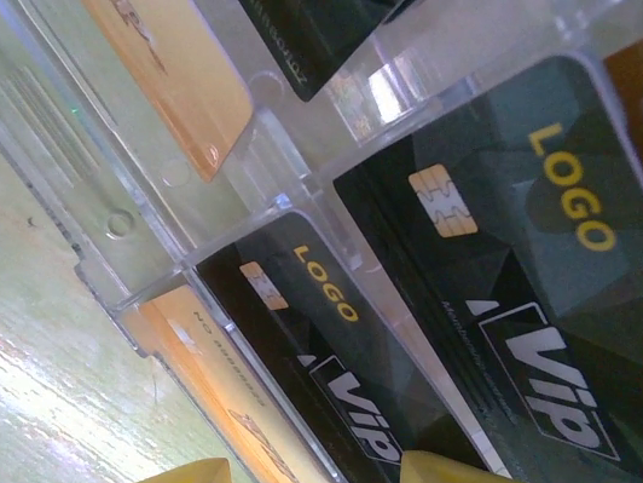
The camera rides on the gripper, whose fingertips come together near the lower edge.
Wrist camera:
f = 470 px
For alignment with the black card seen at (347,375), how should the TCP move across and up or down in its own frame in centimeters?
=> right: 0.6, up: 2.0
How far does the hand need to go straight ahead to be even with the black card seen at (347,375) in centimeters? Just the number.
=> 0.5
